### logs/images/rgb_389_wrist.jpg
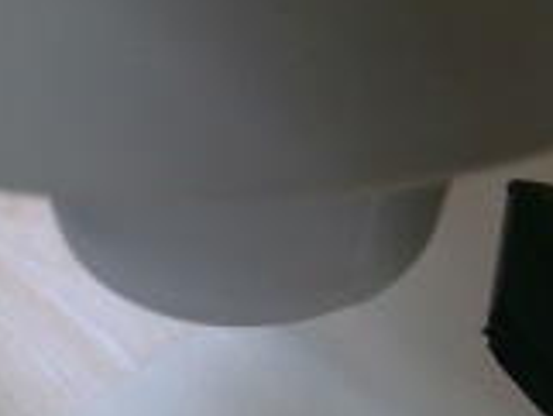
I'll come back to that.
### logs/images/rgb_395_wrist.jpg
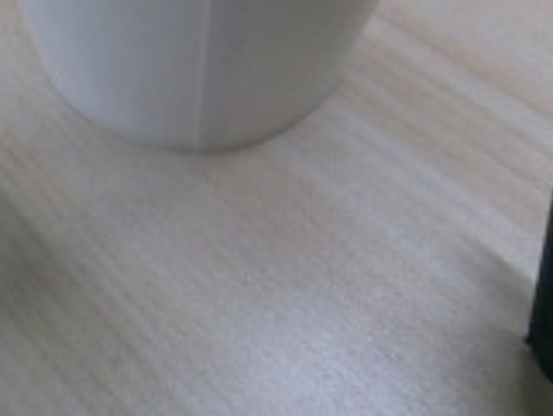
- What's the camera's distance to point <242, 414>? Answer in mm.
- 99 millimeters
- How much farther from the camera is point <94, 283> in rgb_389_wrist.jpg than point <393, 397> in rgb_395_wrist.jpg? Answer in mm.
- 152 millimeters
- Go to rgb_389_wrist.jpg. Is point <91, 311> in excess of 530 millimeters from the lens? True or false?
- false
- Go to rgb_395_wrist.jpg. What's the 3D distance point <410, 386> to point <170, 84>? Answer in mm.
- 52 millimeters
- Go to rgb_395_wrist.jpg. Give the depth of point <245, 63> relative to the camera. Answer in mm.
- 97 millimeters
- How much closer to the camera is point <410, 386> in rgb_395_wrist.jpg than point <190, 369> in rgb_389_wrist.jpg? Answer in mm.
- 123 millimeters
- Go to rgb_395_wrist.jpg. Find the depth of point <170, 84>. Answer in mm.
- 99 millimeters
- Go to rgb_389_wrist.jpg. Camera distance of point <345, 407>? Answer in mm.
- 217 millimeters
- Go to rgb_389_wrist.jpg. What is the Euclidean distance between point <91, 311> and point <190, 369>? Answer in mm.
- 43 millimeters
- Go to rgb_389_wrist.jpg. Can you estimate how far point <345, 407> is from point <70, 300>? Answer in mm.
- 98 millimeters
